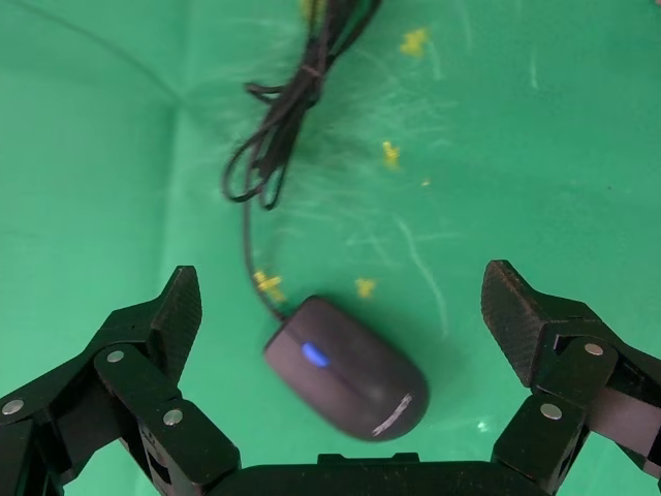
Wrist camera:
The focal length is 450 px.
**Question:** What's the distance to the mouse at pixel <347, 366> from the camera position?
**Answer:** 0.255 meters or so.

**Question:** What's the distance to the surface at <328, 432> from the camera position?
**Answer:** 0.281 meters or so.

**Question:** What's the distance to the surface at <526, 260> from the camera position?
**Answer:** 0.278 meters or so.

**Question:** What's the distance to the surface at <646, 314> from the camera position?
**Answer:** 0.306 meters or so.

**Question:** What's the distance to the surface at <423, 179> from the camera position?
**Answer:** 0.252 meters or so.

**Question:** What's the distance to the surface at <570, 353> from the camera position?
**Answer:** 0.100 meters or so.

